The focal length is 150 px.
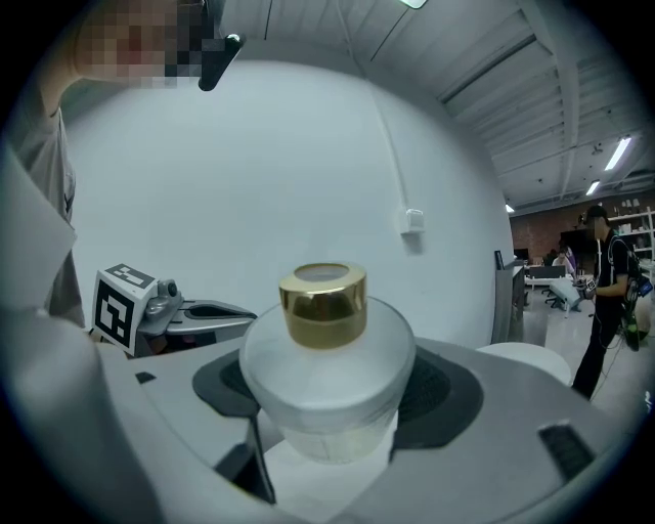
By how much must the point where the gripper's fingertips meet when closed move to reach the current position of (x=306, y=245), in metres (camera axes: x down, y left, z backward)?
(-0.094, 0.053, -0.292)

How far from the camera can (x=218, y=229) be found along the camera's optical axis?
1.075 feet

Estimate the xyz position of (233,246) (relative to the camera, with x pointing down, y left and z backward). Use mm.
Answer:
(-35, 231, -339)

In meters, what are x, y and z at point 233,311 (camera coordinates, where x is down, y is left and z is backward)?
(0.059, 0.111, -0.158)

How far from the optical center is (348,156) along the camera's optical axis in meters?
0.455

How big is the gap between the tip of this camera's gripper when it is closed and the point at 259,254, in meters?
0.309

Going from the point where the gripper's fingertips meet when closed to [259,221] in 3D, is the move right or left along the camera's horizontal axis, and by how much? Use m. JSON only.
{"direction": "left", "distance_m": 0.168}

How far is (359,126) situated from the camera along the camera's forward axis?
0.481 meters

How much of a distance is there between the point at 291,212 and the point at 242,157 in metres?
0.218

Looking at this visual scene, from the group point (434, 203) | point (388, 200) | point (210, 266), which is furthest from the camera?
point (434, 203)

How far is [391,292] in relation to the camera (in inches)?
18.98

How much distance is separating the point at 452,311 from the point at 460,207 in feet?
1.792

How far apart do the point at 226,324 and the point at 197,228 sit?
316 millimetres

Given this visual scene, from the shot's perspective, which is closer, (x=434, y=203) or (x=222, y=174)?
(x=222, y=174)

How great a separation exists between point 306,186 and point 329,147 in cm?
17.1

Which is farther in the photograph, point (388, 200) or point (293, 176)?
point (388, 200)

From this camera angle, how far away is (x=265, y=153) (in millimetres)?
371

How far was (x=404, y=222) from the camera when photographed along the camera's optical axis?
474 millimetres

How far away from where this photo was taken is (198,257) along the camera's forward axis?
308 millimetres

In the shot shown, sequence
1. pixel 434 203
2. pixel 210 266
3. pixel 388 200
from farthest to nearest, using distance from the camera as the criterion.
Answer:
pixel 434 203, pixel 388 200, pixel 210 266

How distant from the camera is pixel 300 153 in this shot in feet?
1.325

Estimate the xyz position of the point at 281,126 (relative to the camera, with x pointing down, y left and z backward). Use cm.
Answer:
(-42.5, 15.0, -38.8)

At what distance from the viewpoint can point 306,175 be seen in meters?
0.407

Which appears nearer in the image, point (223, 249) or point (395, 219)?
point (223, 249)

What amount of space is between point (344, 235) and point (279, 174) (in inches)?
9.81

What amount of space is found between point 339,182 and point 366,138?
25.4 centimetres

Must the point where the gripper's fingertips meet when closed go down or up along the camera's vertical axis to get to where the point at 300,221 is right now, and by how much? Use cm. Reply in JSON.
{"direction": "up", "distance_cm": 15.6}
